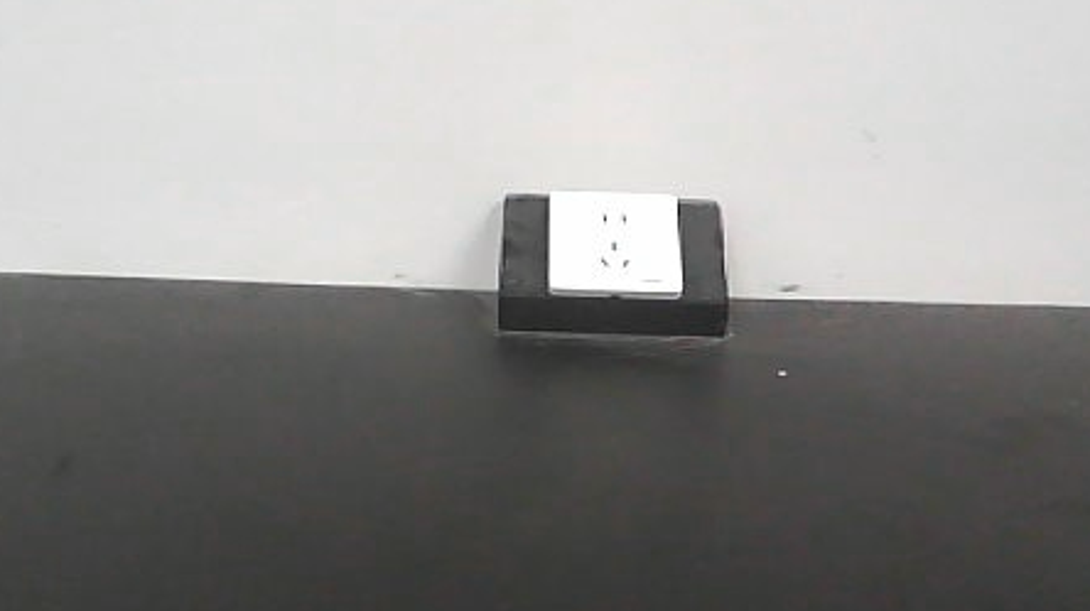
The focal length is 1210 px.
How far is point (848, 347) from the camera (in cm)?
77.4
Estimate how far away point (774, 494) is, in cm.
57.9
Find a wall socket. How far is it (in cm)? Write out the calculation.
Location: (612, 239)
Edges: (548, 245), (678, 245)
Apparent span = 678 - 548 = 130 px
True span ≈ 8.6 cm
Distance = focal length · true span / apparent span = 1210 · 8.6 / 130 = 80.0 cm
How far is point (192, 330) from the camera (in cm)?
75.5
